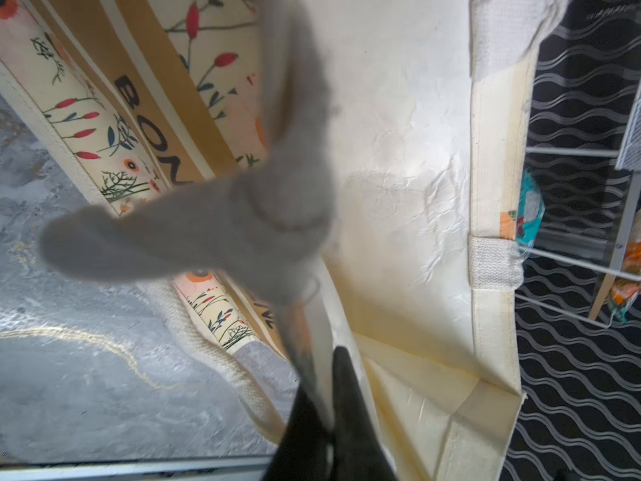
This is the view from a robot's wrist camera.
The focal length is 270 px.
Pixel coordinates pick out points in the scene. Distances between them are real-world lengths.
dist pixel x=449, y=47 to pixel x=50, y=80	25 cm.
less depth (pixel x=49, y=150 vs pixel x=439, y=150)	Pixel x=439, y=150.
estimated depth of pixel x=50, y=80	18 cm.
